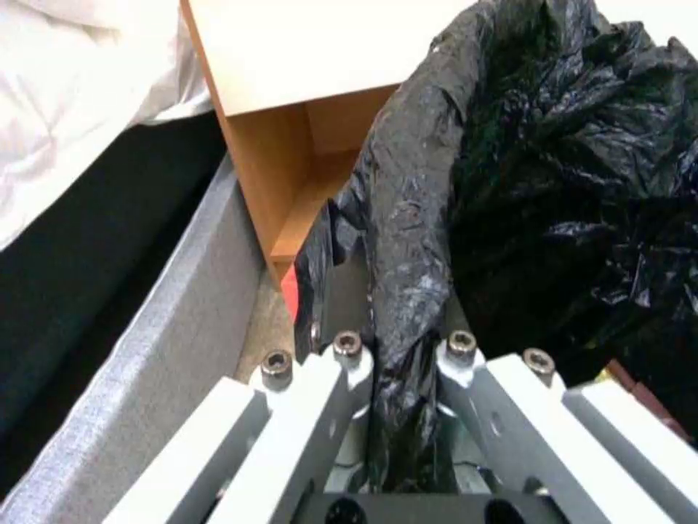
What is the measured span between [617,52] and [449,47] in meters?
0.092

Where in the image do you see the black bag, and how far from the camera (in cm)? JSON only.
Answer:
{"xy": [407, 240], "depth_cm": 10.6}

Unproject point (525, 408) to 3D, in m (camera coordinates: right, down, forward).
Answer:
(0.035, 0.022, 0.070)

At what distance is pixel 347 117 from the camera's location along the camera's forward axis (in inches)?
32.14

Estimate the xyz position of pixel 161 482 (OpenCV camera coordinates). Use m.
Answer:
(-0.033, 0.029, 0.062)

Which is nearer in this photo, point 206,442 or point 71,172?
point 206,442

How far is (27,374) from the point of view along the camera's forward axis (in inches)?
12.99

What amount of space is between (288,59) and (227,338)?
1.071 feet

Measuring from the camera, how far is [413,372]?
91 mm

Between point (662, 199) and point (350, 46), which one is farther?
point (350, 46)

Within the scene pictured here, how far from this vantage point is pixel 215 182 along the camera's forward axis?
0.616 m

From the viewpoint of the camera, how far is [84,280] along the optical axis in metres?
0.384

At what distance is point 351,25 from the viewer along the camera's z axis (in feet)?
1.412

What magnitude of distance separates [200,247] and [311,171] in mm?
361

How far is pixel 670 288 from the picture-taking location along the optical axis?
0.182 metres

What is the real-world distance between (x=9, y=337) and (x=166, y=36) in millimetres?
345

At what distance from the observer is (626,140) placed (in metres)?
0.173

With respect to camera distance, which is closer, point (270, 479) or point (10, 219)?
point (270, 479)
